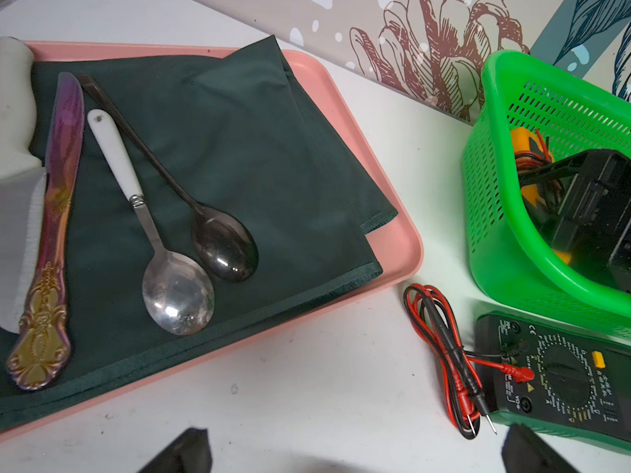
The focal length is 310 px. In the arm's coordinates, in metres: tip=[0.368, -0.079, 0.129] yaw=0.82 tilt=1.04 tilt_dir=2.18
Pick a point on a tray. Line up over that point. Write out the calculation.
Tray: at (396, 251)
Spot straight below the gripper: (294, 448)
Error right in the picture ~ 0.074 m
Error up in the picture ~ 0.143 m
Picture right, in the arm's axes = (cos(yaw), sin(yaw)) = (cos(0.82), sin(0.82)) = (0.682, 0.731)
Picture up, in the arm's axes = (-sin(yaw), cos(yaw)) = (-0.731, 0.682)
Move = error right * picture right + error up * picture up = 0.074 * (0.682, 0.731) + 0.143 * (-0.731, 0.682) = (-0.054, 0.152) m
Goal = tip + move = (0.368, -0.079) + (-0.054, 0.152) = (0.314, 0.073) m
Distance to move = sqrt((-0.054)**2 + 0.152**2) = 0.161 m
Lined up before the move (within 0.02 m)? 0.161 >= 0.02, so no
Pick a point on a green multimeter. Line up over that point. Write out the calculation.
Green multimeter: at (591, 394)
Spot straight below the gripper: (294, 448)
Error right in the picture ~ 0.226 m
Error up in the picture ~ 0.035 m
Picture right, in the arm's axes = (cos(yaw), sin(yaw)) = (cos(0.82), sin(0.82)) = (0.682, 0.731)
Picture up, in the arm's axes = (-sin(yaw), cos(yaw)) = (-0.731, 0.682)
Move = error right * picture right + error up * picture up = 0.226 * (0.682, 0.731) + 0.035 * (-0.731, 0.682) = (0.129, 0.189) m
Goal = tip + move = (0.368, -0.079) + (0.129, 0.189) = (0.497, 0.110) m
Distance to move = sqrt(0.129**2 + 0.189**2) = 0.229 m
Lined up before the move (within 0.02 m)? 0.229 >= 0.02, so no
